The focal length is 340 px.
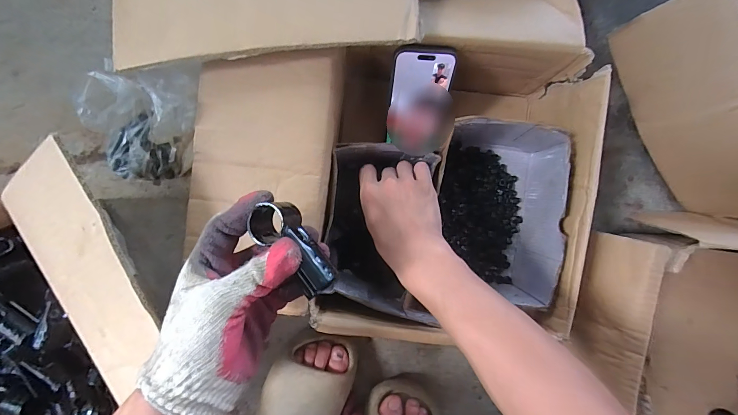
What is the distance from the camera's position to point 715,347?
1.436 feet

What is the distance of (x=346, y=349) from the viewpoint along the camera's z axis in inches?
18.54

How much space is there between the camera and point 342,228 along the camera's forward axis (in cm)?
48.1

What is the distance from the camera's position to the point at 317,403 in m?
0.426

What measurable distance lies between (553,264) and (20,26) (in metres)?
0.762

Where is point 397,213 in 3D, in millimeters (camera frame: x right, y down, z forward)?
(29, 7, 347)

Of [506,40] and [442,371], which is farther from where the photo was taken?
[442,371]

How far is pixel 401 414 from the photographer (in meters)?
0.466

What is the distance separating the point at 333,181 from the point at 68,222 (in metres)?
0.244

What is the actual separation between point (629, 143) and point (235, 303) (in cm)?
58.6

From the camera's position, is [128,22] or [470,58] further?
[470,58]

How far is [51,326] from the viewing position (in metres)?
0.389

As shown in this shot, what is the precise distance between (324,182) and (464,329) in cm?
19.9

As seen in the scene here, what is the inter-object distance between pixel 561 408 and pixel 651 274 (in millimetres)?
232

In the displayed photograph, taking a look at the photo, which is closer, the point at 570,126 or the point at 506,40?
the point at 506,40

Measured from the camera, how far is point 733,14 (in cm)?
38.9

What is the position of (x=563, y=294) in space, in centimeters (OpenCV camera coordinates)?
(22.2, 9.9, 38.8)

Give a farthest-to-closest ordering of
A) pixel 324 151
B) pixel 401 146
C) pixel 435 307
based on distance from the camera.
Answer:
1. pixel 401 146
2. pixel 324 151
3. pixel 435 307

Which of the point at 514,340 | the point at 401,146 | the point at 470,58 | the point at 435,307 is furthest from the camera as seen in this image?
the point at 401,146

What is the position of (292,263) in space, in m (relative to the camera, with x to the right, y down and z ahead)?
(-0.055, 0.040, 0.244)

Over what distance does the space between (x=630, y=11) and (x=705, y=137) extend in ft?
0.711

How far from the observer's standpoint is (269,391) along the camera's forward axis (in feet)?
1.459

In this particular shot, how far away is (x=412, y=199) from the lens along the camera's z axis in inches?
13.98
